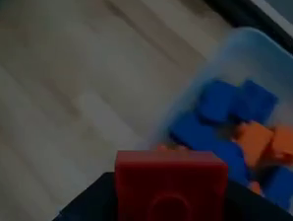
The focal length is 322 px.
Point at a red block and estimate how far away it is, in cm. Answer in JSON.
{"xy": [170, 203], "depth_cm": 8.9}
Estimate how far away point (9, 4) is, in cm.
30.4
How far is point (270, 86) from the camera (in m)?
0.270
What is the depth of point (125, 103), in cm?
28.6
